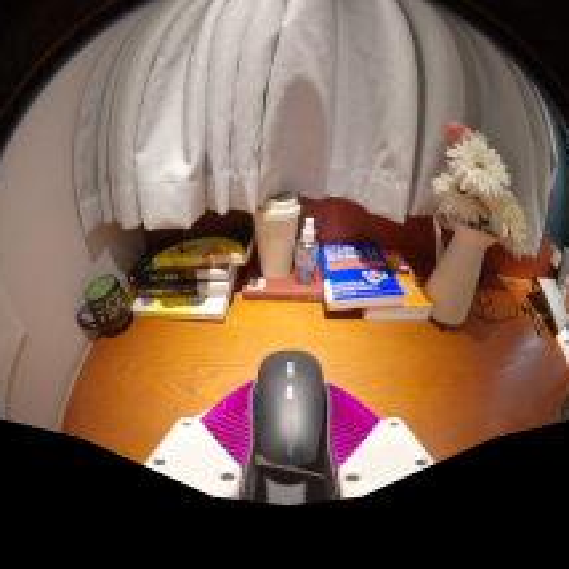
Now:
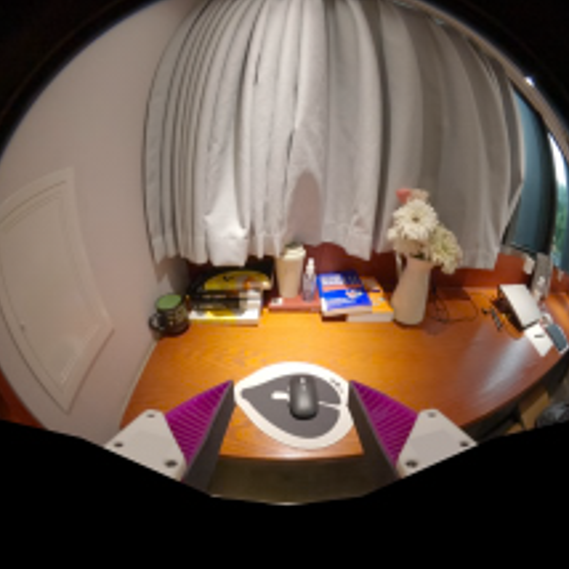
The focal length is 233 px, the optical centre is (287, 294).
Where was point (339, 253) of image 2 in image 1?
[353, 215]
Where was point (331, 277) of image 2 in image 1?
[340, 249]
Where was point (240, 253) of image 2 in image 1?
[183, 205]
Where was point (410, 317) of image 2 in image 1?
[453, 315]
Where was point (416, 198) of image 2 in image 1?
[473, 138]
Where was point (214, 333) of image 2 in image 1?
[161, 333]
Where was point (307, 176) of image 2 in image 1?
[303, 86]
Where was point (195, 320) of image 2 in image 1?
[139, 312]
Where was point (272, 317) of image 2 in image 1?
[248, 309]
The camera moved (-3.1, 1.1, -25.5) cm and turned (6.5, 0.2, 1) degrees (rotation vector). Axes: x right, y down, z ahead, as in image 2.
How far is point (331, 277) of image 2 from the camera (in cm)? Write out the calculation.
Same point in image 1: (340, 249)
Lens distortion: small
With the camera's turn undone = (340, 249) rotated by (-6.5, -0.2, -1) degrees = (338, 275)
Disparity in x = 338 - 331 = 7 px, too small to triangulate
Depth ≈ 79.2 cm
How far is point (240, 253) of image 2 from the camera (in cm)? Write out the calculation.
Same point in image 1: (183, 205)
Lens distortion: too large to triangulate
Depth ≈ 54.5 cm
